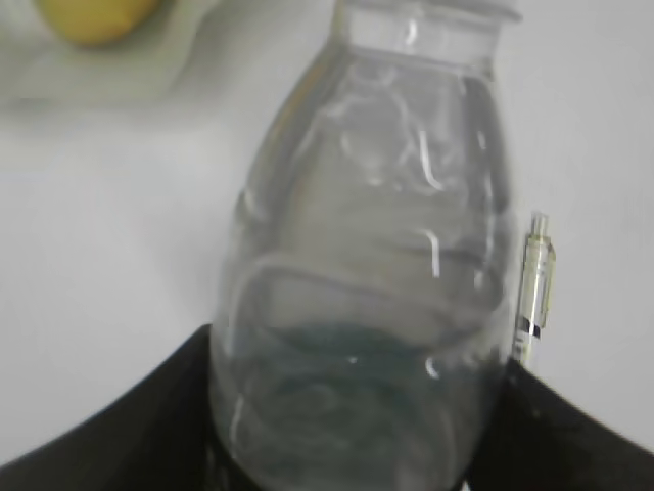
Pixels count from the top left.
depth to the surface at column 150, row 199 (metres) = 0.236
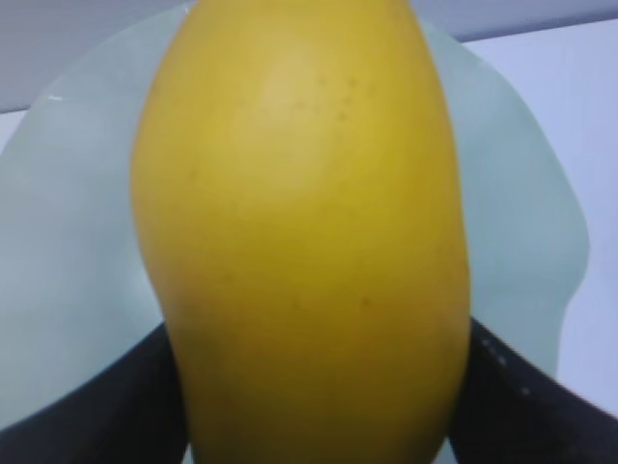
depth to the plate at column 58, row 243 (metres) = 0.182
